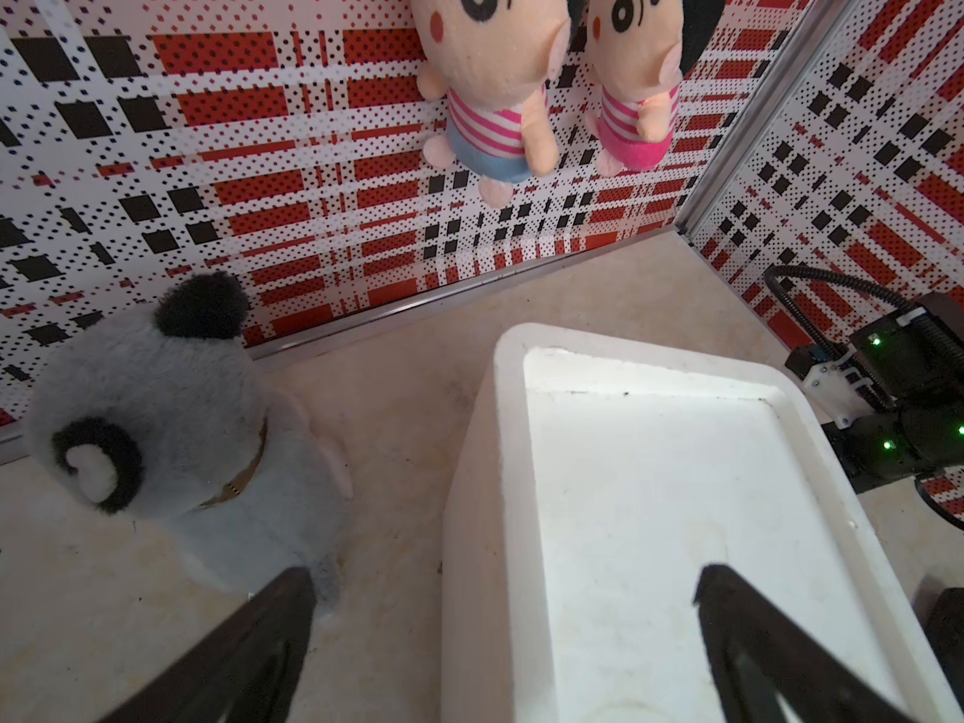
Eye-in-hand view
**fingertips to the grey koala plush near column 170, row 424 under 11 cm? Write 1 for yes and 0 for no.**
0

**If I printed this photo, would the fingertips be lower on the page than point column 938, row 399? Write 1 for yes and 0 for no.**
1

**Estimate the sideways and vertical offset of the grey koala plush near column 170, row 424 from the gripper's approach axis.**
left by 17.3 cm, down by 3.6 cm

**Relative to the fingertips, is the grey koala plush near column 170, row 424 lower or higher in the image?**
higher

